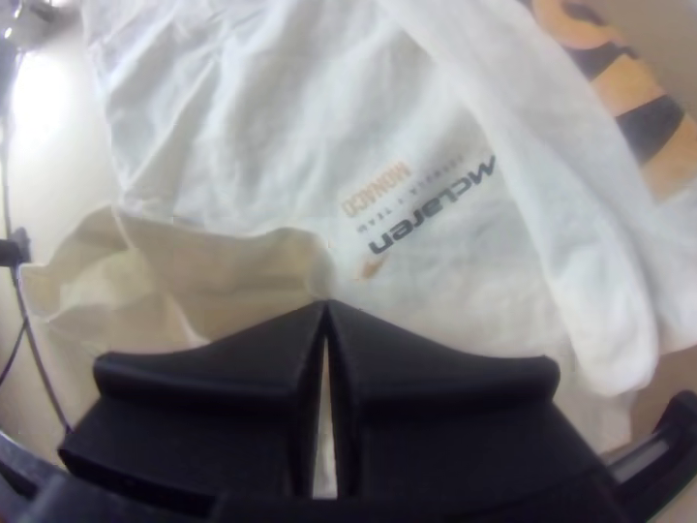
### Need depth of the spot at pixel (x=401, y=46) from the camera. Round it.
0.15 meters.

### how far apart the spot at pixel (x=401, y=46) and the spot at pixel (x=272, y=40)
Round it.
0.08 meters.

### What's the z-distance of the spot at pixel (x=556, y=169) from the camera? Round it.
0.13 meters.

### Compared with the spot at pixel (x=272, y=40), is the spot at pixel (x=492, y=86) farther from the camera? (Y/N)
N.

